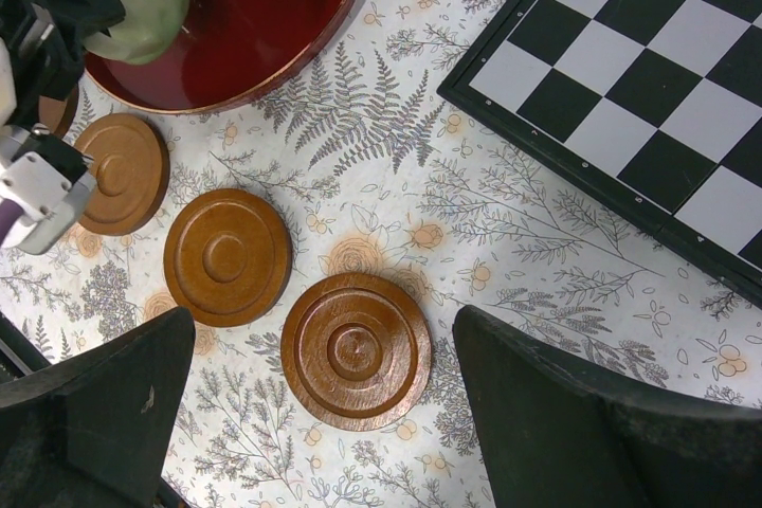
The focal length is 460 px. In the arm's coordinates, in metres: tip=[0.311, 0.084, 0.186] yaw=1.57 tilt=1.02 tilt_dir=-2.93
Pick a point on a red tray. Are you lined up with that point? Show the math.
Red tray: at (248, 41)
Where the gripper would land if it went straight down: (408, 312)
Gap right in the image ≈ -0.125 m
Gap up in the image ≈ 0.222 m
Image right, in the arm's axes = (cos(yaw), sin(yaw)) = (cos(1.57), sin(1.57)) = (0.001, 1.000)
Image up, in the arm's axes = (-sin(yaw), cos(yaw)) = (-1.000, 0.001)
Move = gap right · image right + gap up · image up = -0.125 · (0.001, 1.000) + 0.222 · (-1.000, 0.001) = (-0.222, -0.125) m
Goal = tip + move = (0.311, 0.084) + (-0.222, -0.125) = (0.089, -0.041) m
Length of the move = √((-0.222)² + (-0.125)²) = 0.255 m
Lined up (within 0.02 m)? 0.255 ≥ 0.02, so no
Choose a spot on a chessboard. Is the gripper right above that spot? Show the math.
Chessboard: at (619, 85)
Where the gripper would land if it went straight down: (408, 312)
Gap right in the image ≈ 0.131 m
Gap up in the image ≈ 0.134 m
Image right, in the arm's axes = (cos(yaw), sin(yaw)) = (cos(1.57), sin(1.57)) = (0.001, 1.000)
Image up, in the arm's axes = (-sin(yaw), cos(yaw)) = (-1.000, 0.001)
Move = gap right · image right + gap up · image up = 0.131 · (0.001, 1.000) + 0.134 · (-1.000, 0.001) = (-0.134, 0.131) m
Goal = tip + move = (0.311, 0.084) + (-0.134, 0.131) = (0.177, 0.215) m
Length of the move = √((-0.134)² + 0.131²) = 0.187 m
Lined up (within 0.02 m)? 0.187 ≥ 0.02, so no
